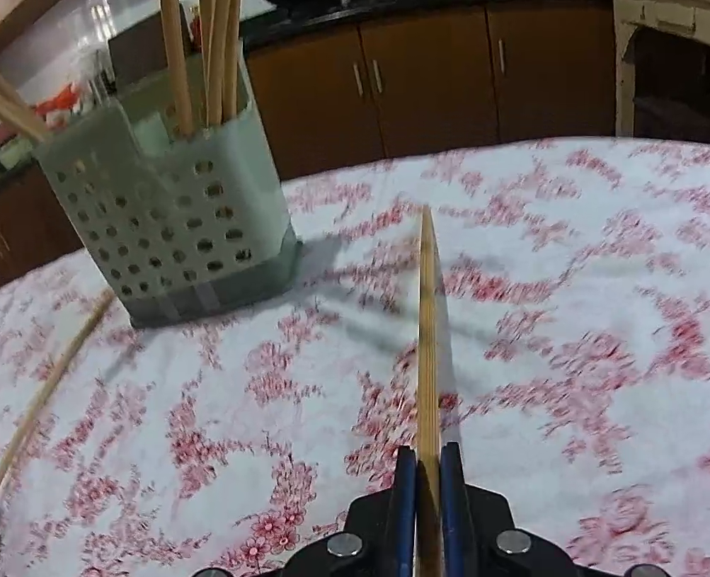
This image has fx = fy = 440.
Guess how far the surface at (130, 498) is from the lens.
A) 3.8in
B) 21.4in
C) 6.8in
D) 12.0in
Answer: C
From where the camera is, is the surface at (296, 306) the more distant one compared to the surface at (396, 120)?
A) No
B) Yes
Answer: A
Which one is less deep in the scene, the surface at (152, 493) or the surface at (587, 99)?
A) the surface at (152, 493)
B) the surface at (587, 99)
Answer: A
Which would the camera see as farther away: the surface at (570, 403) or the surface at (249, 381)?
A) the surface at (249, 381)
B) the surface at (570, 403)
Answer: A
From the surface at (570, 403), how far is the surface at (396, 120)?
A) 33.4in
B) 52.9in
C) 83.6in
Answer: B
